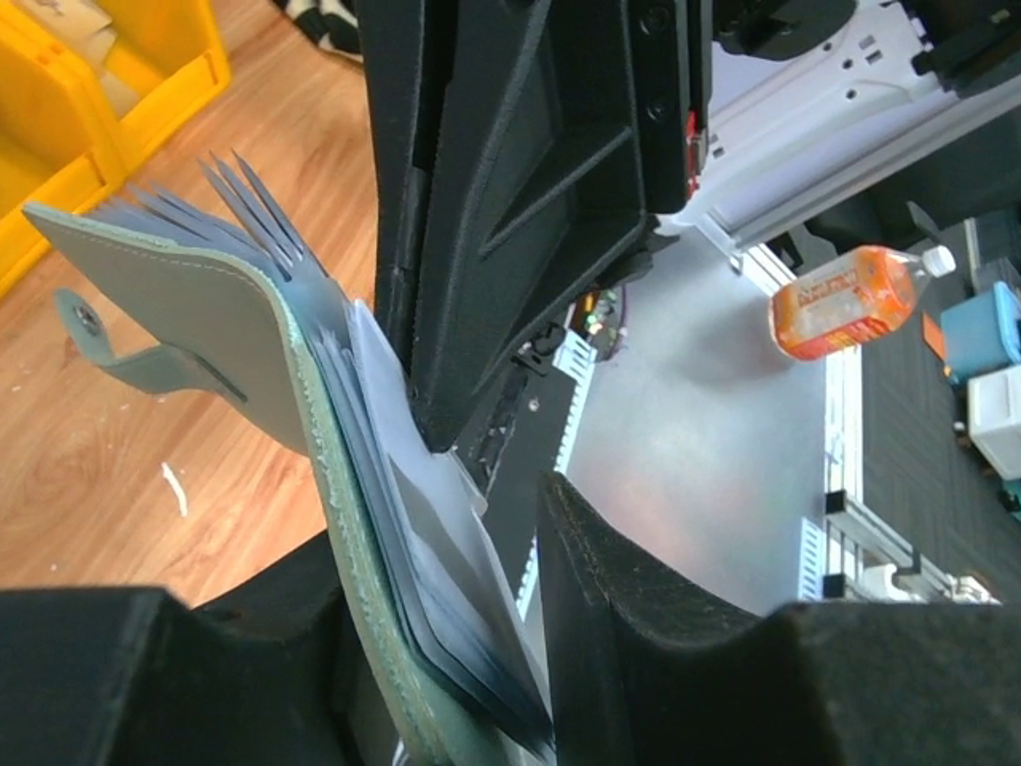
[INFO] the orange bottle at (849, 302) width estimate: 11 cm
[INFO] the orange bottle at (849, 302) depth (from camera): 80 cm
